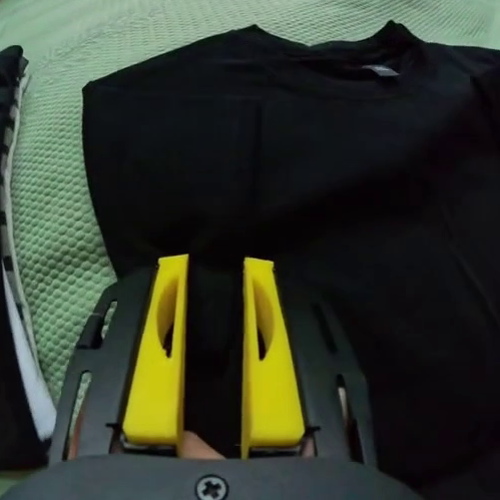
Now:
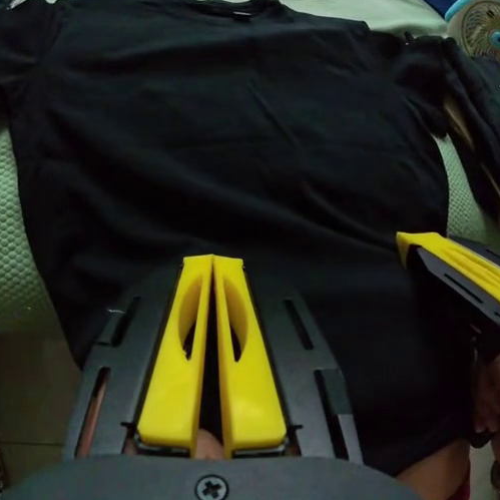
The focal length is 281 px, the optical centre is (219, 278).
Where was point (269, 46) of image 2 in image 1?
[448, 145]
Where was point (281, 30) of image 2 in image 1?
[447, 103]
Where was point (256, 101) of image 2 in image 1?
[462, 278]
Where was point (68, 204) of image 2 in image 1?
hidden
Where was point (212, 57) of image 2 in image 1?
[393, 193]
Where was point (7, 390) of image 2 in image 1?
hidden
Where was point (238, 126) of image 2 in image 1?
[450, 338]
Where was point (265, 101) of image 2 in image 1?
[471, 273]
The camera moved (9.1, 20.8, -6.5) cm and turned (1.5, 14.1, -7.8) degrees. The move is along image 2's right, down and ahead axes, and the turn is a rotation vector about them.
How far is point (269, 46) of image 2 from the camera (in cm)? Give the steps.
Match in image 1: (448, 145)
Lens distortion: too large to triangulate
Depth by eye ~ 27.8 cm
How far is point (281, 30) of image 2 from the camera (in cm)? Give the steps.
Match in image 1: (447, 103)
Lens distortion: too large to triangulate
Depth by eye ~ 28.6 cm
